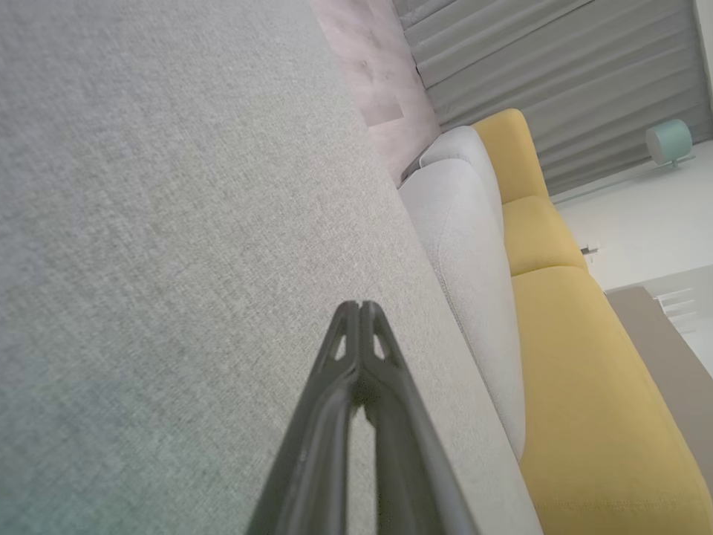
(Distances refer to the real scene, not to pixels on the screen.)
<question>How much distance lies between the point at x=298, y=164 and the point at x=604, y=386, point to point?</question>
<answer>The point at x=298, y=164 and the point at x=604, y=386 sit about 106.3 centimetres from each other.</answer>
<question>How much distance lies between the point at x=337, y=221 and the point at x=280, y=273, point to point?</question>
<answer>The point at x=337, y=221 and the point at x=280, y=273 sit about 7.4 centimetres from each other.</answer>
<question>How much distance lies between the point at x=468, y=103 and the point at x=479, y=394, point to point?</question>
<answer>The point at x=468, y=103 and the point at x=479, y=394 sit about 349.9 centimetres from each other.</answer>
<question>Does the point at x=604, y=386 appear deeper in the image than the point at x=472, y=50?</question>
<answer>Nope</answer>
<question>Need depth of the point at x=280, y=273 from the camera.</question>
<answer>The z-distance from the camera to the point at x=280, y=273 is 17.5 centimetres.</answer>
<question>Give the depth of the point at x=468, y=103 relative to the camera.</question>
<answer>Relative to the camera, the point at x=468, y=103 sits at a depth of 337.1 centimetres.</answer>
